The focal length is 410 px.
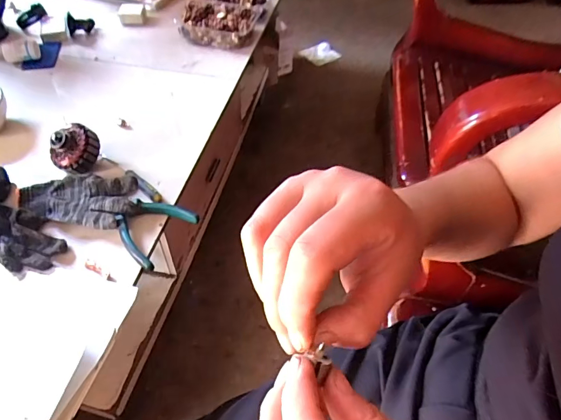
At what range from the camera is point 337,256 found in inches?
6.88

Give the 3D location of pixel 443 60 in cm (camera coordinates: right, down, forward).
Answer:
(42.8, -39.4, 116.8)

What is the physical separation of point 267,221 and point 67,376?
1.131 feet

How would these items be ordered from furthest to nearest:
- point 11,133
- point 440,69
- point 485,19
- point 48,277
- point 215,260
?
point 485,19 > point 440,69 > point 215,260 > point 11,133 > point 48,277

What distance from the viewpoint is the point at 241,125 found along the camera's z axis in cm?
125.6

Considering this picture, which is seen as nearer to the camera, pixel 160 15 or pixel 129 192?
pixel 129 192

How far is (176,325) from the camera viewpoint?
0.90 m

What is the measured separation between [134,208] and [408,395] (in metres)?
0.42

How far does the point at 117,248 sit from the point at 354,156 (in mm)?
934

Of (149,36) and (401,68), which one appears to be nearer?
(149,36)

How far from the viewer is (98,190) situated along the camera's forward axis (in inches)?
22.56

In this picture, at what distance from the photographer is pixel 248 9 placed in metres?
0.92

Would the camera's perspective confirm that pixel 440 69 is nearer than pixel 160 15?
No

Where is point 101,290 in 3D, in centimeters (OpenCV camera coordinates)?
(-23.0, 10.3, 49.6)

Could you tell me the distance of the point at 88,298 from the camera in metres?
0.48

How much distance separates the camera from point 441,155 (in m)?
0.68

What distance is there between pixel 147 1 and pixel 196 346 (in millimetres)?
797

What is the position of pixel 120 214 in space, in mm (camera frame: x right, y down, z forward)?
(-226, 6, 554)

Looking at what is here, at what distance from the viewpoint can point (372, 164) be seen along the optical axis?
1.31 meters

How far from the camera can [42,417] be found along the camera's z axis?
0.37m

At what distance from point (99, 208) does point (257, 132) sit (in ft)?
2.74

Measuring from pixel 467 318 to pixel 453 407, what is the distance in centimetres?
11.6

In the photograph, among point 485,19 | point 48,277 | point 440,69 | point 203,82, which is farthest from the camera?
point 485,19
